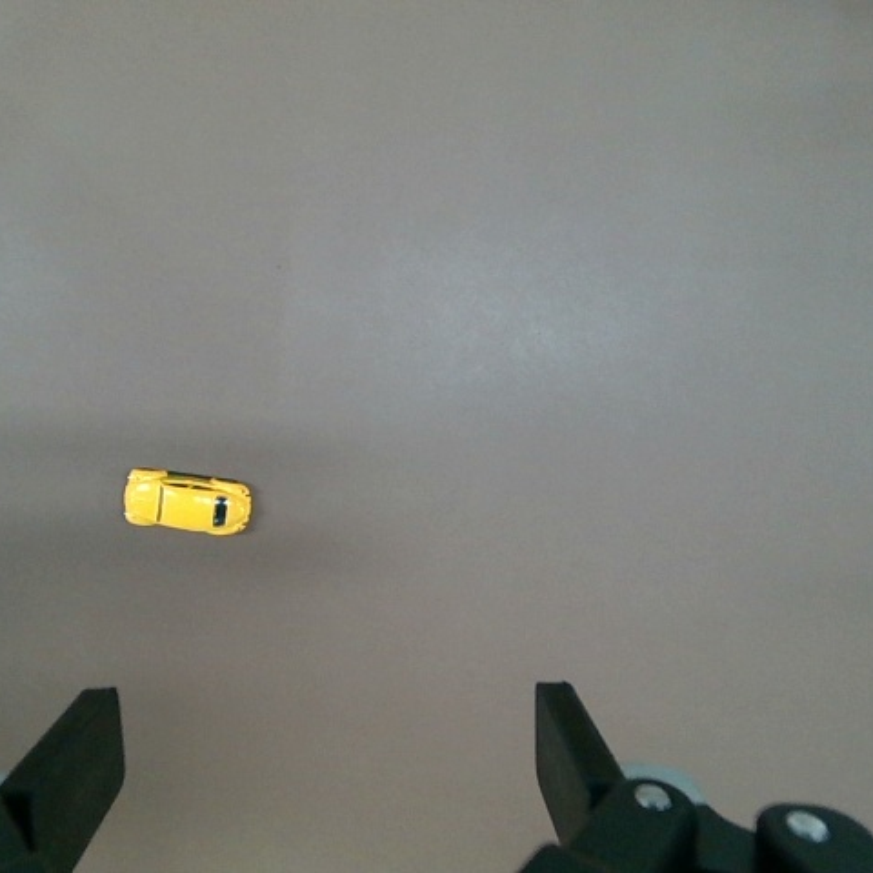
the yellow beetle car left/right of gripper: left
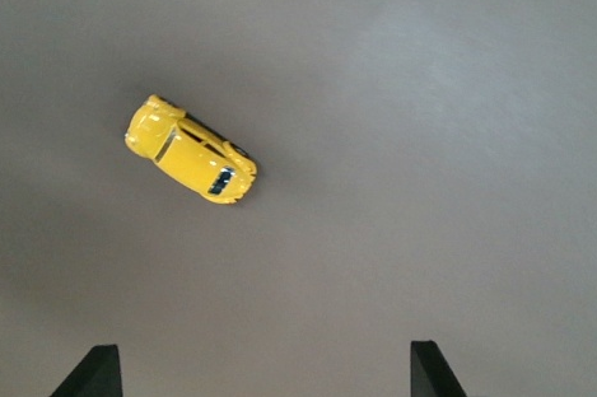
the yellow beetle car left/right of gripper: left
